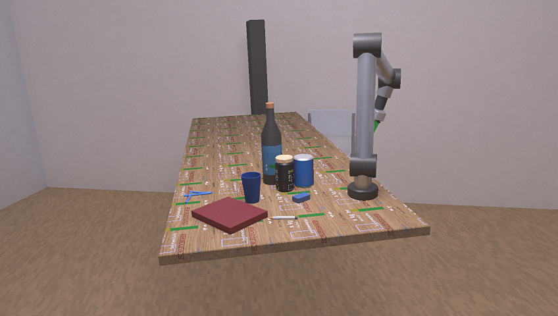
The block at (301, 197) sits 1.32 metres from the camera.
In camera coordinates, the surface at (236, 280) has a depth of 2.54 metres.
Along the camera's viewing axis, the surface at (218, 234) is 1.13 metres out.
Measured from the camera, the closer of the box at (229, 214) and the surface at (341, 167) is the box at (229, 214).
In camera coordinates, the surface at (189, 270) has a depth of 2.67 metres.
Of the two, the surface at (276, 303) and the surface at (199, 197), the one nearest the camera is the surface at (199, 197).
The bottle at (270, 145) has a depth from the camera of 1.45 metres.
